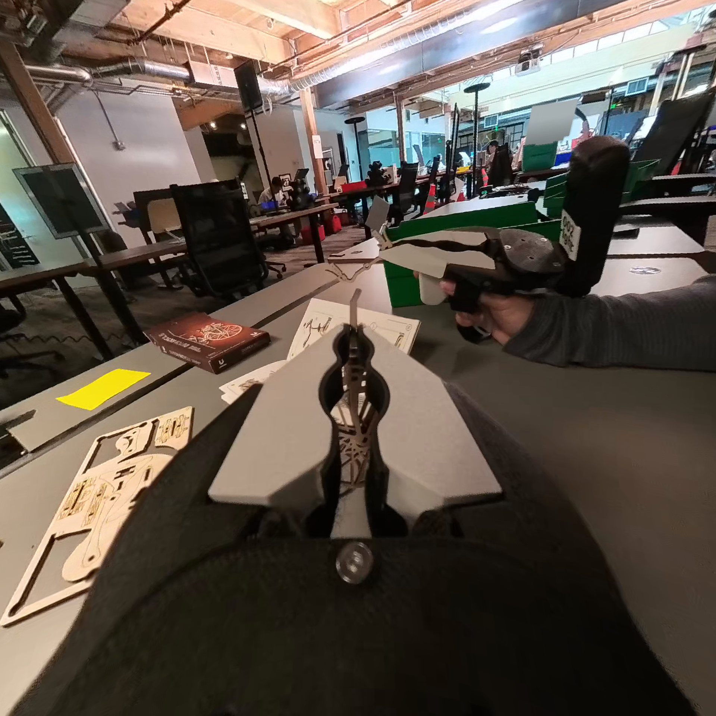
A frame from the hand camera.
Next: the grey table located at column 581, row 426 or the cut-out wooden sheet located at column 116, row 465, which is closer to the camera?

It looks like the grey table is nearer.

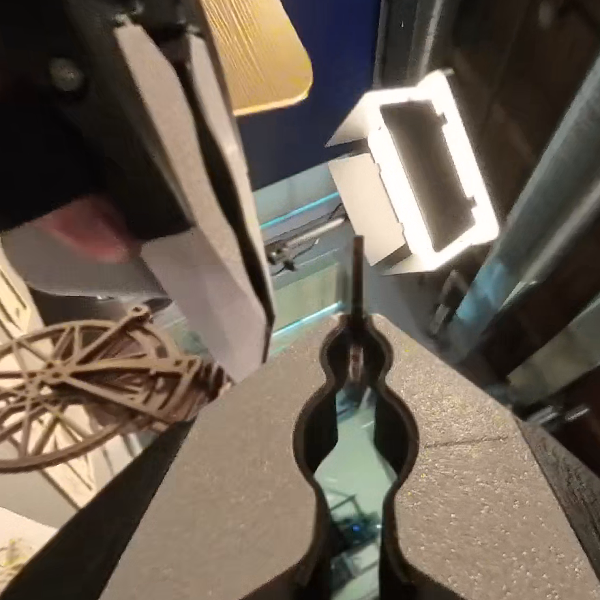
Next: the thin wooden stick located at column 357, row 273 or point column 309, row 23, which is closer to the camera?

It looks like the thin wooden stick located at column 357, row 273 is nearer.

